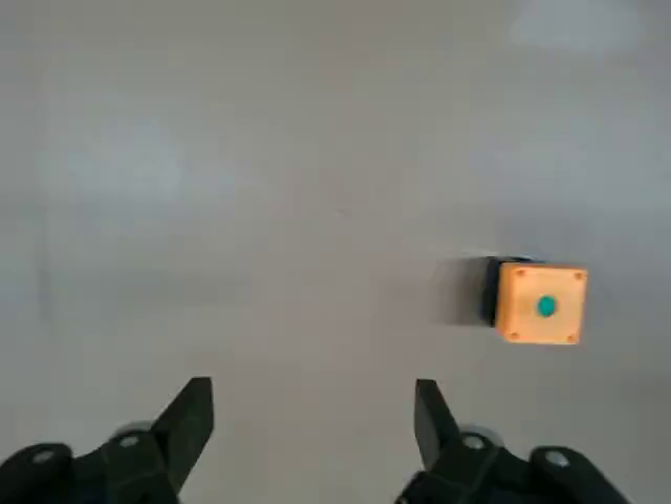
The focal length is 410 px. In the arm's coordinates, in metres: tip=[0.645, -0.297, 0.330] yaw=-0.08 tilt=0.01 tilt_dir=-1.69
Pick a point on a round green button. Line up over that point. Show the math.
Round green button: pixel (546, 307)
Where the gripper would land: (335, 263)
Offset right in the image: about 0.217 m
Offset up in the image: about -0.035 m
Image right, in the arm's axes = (cos(yaw), sin(yaw)) = (cos(-0.08), sin(-0.08)) = (0.997, -0.080)
Image up, in the arm's axes = (-sin(yaw), cos(yaw)) = (0.080, 0.997)
Move = offset right * image right + offset up * image up = 0.217 * (0.997, -0.080) + (-0.035) * (0.080, 0.997) = (0.214, -0.052) m
New position = tip + move = (0.645, -0.297) + (0.214, -0.052) = (0.859, -0.349) m
Length of the move = sqrt(0.214^2 + (-0.052)^2) = 0.220 m
Lined up before the move (within 0.02 m)? 0.220 >= 0.02, so no
